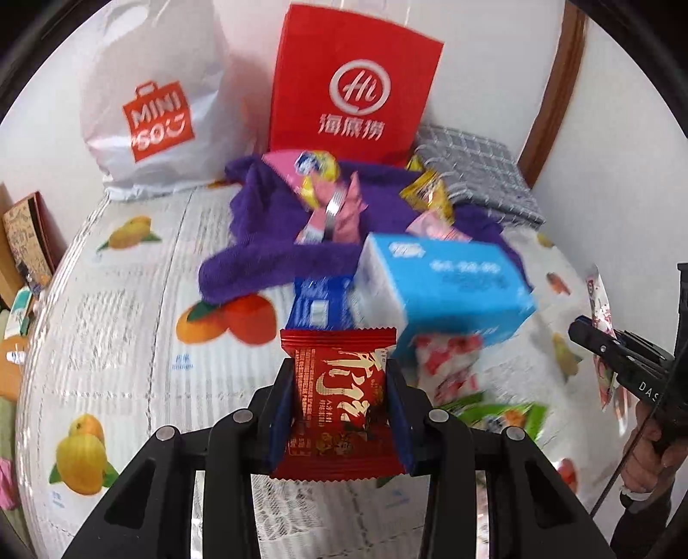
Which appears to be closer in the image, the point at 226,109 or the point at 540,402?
the point at 540,402

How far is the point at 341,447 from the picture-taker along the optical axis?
0.094 metres

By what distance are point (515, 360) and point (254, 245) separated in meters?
0.269

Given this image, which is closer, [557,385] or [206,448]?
[206,448]

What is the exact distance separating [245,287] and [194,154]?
0.211 metres

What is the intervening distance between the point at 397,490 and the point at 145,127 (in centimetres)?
43.7

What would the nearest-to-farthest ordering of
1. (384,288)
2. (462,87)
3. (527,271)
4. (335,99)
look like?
(384,288)
(335,99)
(527,271)
(462,87)

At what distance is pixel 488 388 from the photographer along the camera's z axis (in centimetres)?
19.5

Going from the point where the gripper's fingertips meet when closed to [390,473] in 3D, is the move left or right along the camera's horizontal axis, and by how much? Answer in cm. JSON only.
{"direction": "right", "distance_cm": 2.2}

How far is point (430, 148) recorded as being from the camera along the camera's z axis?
397mm

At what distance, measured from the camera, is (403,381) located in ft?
0.319

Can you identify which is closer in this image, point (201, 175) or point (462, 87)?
point (201, 175)

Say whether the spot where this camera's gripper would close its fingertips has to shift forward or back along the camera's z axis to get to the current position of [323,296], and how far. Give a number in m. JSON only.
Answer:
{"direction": "forward", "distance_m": 0.078}

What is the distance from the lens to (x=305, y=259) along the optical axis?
21.5 centimetres

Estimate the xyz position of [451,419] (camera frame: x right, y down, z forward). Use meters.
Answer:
(0.036, 0.038, 0.072)

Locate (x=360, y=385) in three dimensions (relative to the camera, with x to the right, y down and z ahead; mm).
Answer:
(9, 35, 105)

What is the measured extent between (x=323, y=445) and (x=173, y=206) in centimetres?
32.5

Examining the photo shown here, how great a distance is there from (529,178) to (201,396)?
880 mm

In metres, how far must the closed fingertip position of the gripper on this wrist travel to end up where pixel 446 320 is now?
0.084

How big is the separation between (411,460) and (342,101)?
387 mm

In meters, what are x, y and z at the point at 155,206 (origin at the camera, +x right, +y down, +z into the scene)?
(-0.241, -0.121, 0.269)

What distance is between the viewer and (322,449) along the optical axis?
0.305 ft

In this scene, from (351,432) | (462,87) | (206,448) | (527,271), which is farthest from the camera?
(462,87)

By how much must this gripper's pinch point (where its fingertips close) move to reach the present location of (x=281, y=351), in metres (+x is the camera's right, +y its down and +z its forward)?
(-0.042, 0.004, 0.056)

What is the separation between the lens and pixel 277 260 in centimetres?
20.8

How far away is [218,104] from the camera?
22.6 centimetres

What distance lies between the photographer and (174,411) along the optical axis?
0.139 meters
